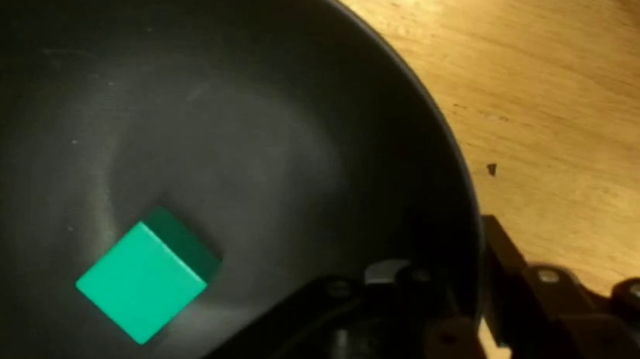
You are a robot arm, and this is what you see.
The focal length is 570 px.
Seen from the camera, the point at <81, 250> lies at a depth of 7.8 inches.
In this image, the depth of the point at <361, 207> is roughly 7.4 inches.
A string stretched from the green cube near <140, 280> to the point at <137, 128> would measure 2.0 inches.
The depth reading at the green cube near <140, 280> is 7.4 inches.
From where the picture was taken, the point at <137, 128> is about 7.6 inches away.
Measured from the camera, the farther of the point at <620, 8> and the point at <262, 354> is the point at <620, 8>.
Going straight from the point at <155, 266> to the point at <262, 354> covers 3.8 inches.
